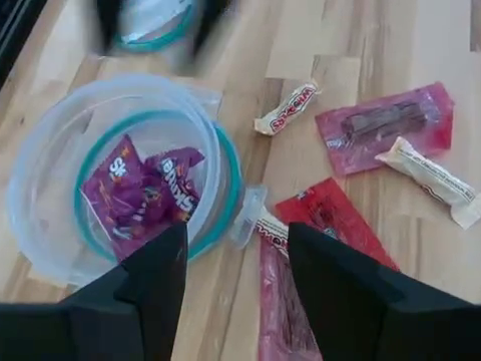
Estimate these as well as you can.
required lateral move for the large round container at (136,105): left
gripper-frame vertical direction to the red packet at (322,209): down
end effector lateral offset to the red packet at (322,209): 8cm to the right
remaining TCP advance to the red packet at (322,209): 16cm
